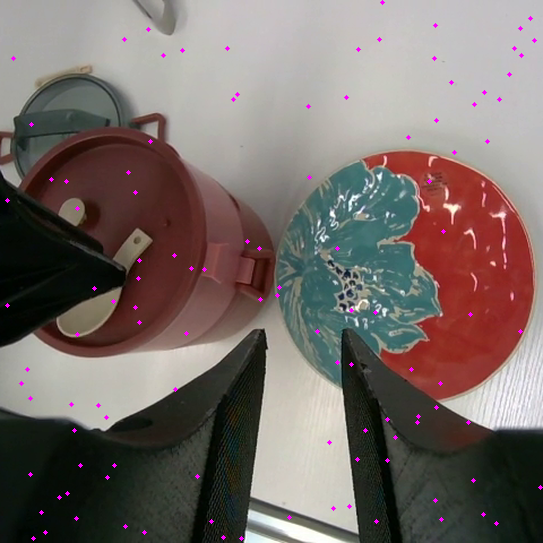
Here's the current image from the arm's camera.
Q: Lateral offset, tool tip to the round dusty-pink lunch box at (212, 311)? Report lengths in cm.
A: 6.3 left
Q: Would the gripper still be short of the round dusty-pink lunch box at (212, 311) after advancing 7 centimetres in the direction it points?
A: yes
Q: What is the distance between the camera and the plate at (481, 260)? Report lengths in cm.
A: 36.5
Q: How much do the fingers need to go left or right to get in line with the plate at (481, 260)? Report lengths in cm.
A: 14.5 right
